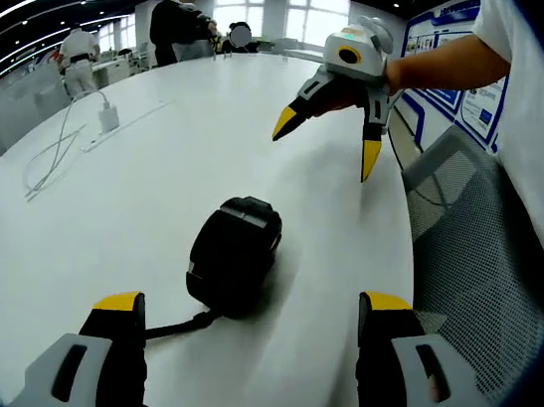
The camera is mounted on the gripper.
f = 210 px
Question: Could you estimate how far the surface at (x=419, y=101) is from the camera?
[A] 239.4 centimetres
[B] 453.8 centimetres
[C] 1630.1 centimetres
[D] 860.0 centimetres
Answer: A

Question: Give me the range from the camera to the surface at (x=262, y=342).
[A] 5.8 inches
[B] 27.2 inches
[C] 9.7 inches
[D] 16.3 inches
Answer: A

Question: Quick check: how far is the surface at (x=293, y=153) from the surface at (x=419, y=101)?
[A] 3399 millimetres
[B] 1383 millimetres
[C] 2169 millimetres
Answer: A

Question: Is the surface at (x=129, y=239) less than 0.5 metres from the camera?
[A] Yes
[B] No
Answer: A

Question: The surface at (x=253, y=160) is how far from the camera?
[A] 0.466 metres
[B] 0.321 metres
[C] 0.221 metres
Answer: B

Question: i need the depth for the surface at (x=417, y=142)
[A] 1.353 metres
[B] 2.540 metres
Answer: B

